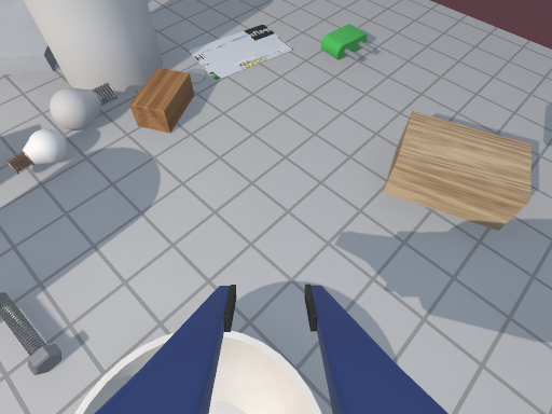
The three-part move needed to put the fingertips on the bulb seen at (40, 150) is 15.3 centimeters to the left, 4.2 centimeters up and 11.4 centimeters forward.
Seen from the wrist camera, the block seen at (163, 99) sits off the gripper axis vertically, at 7.5 centimeters up.
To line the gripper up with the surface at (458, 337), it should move 10.1 centimeters to the right and 4.9 centimeters down.
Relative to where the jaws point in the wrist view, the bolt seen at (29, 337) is 4.1 centimeters down.
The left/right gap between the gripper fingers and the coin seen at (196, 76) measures 6.4 centimeters to the left.
